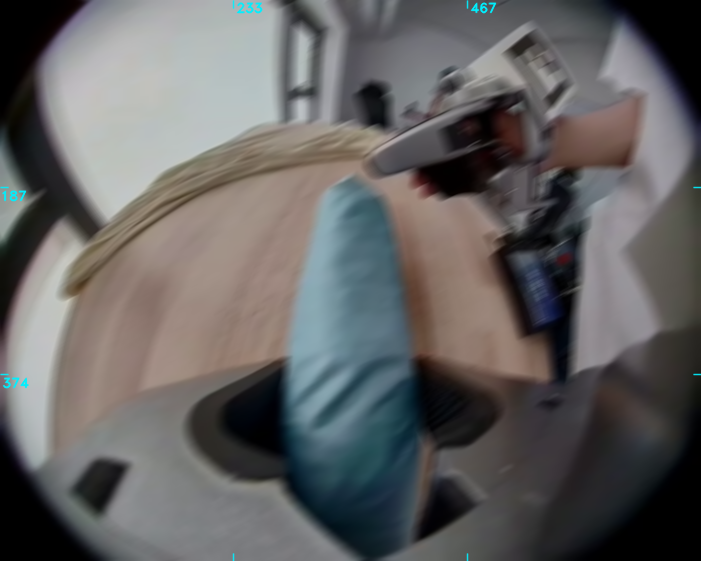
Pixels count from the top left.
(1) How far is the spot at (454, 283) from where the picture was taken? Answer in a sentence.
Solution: Its depth is about 15.6 cm.
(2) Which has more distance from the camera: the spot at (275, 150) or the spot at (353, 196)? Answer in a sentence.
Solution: It would be the spot at (275, 150).
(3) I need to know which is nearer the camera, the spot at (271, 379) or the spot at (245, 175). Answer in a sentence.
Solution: That would be the spot at (271, 379).
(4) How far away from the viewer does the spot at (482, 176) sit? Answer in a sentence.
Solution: The depth is 12.8 cm.
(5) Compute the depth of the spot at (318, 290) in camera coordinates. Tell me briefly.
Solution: Around 8.2 cm.
